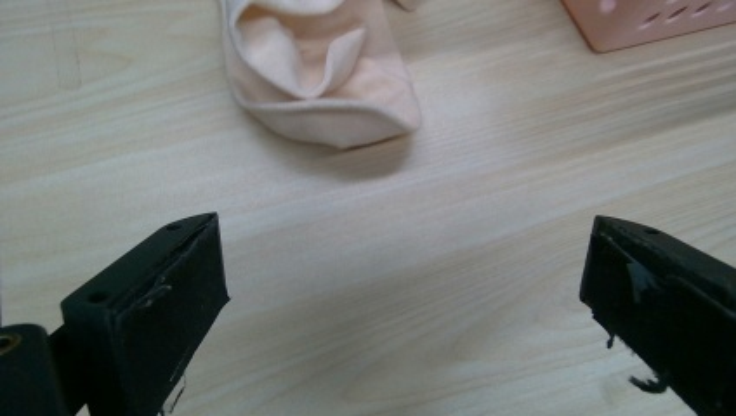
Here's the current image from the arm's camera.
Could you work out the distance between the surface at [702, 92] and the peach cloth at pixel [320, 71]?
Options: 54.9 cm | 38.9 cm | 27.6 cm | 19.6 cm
19.6 cm
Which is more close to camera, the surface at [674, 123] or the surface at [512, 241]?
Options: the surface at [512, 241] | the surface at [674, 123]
the surface at [512, 241]
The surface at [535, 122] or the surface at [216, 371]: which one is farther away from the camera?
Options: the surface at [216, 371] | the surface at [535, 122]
the surface at [535, 122]
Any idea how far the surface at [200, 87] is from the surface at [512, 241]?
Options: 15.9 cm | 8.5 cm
15.9 cm
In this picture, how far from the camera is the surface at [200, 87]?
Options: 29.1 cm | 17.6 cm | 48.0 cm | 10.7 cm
17.6 cm
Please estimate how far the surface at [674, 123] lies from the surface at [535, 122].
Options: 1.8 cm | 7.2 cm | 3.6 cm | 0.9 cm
7.2 cm
